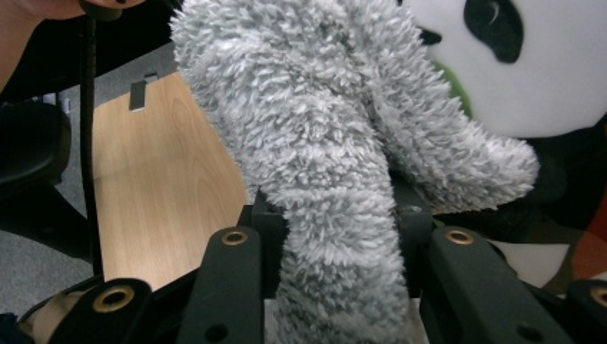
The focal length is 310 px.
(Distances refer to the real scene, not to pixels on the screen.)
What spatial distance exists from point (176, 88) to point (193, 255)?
22.7 cm

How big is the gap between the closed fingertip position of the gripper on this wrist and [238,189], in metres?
0.24

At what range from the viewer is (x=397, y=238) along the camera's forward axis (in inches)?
2.97

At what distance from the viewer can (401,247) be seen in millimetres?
76

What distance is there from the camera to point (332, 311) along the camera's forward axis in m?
0.07

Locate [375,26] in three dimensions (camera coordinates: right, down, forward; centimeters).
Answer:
(1.7, -3.3, 7.1)

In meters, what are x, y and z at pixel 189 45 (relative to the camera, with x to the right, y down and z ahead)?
(-0.028, -0.031, 0.076)

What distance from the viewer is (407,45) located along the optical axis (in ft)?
0.23

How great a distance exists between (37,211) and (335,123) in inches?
16.43

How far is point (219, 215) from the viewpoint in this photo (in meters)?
0.33

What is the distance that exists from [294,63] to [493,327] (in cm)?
6.4

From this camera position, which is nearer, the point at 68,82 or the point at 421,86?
the point at 421,86

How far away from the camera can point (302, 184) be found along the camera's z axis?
7.4 cm

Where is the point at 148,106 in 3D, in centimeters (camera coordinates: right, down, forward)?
(-20.3, -8.5, 40.8)

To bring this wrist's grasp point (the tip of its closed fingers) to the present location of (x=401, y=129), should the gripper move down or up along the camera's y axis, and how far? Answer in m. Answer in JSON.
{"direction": "up", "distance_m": 0.017}

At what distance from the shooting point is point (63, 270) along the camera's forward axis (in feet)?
3.38

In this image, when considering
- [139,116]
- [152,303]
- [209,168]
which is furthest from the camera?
[139,116]

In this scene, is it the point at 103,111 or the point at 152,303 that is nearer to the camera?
the point at 152,303

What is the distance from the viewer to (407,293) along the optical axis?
7.5 cm

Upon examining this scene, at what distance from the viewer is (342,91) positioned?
3.00 inches

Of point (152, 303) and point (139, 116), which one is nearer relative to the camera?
point (152, 303)

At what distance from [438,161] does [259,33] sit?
0.05 meters

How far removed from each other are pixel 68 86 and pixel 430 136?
147.4cm

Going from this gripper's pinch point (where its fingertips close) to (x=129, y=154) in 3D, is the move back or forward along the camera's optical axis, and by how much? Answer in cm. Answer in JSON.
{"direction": "forward", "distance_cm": 26.9}

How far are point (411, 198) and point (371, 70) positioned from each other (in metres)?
0.03

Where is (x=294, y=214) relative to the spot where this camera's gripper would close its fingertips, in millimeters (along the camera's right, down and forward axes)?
(-11, 4, -37)

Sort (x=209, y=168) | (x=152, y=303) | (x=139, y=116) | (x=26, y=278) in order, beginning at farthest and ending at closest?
(x=26, y=278)
(x=139, y=116)
(x=209, y=168)
(x=152, y=303)
